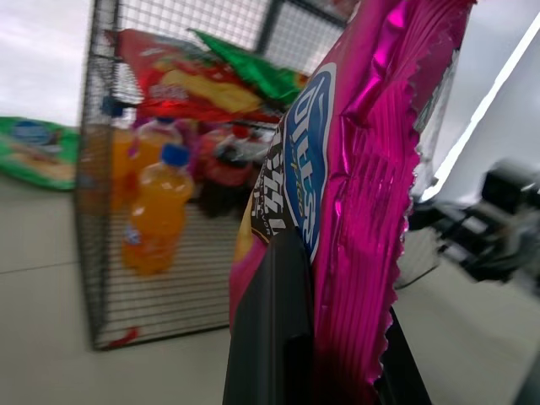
<question>dist the spot at [423, 56] to the spot at [120, 260]? Use centimeters. Digits only.</question>
<answer>40.3</answer>
<question>Locate a crinkled bag and estimate the distance from the camera (centimeters).</question>
<answer>[371, 169], 6.3 centimeters</answer>
